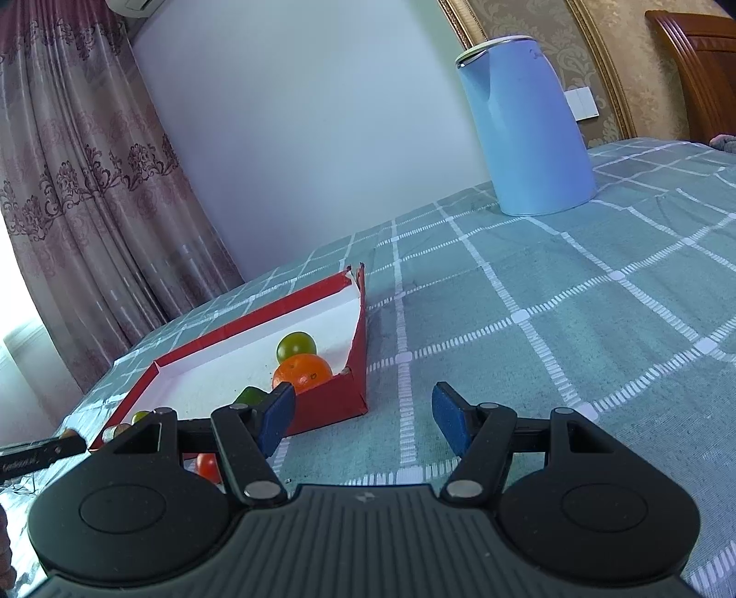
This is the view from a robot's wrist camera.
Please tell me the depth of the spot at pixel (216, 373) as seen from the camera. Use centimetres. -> 35.7
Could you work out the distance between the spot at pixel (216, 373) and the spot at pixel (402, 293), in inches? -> 8.8
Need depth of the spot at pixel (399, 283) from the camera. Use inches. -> 14.3
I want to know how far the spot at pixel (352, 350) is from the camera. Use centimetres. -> 21.8
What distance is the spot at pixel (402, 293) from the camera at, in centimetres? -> 34.0
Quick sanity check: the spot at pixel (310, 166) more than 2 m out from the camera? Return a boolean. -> False
